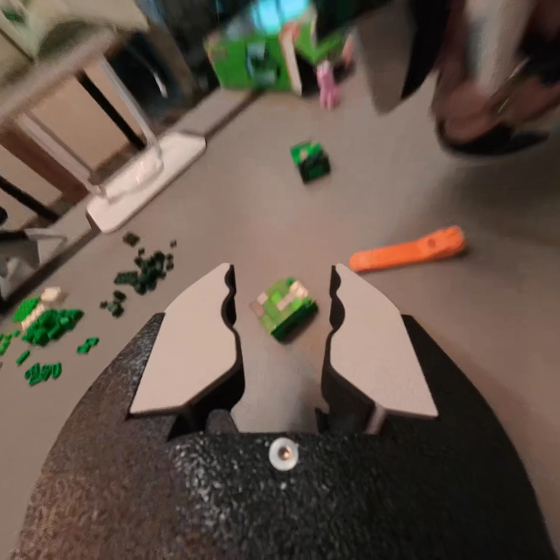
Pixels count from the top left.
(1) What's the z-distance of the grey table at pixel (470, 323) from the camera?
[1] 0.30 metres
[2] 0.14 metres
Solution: [2]
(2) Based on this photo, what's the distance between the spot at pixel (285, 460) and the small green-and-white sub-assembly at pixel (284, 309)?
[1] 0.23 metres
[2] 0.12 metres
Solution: [2]
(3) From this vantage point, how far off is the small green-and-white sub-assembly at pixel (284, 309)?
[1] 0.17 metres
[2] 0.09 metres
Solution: [1]
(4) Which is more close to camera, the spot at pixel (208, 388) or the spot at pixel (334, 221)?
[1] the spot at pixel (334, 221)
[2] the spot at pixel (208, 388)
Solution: [2]
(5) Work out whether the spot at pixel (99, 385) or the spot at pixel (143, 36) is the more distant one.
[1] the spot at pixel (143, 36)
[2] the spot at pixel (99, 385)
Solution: [1]
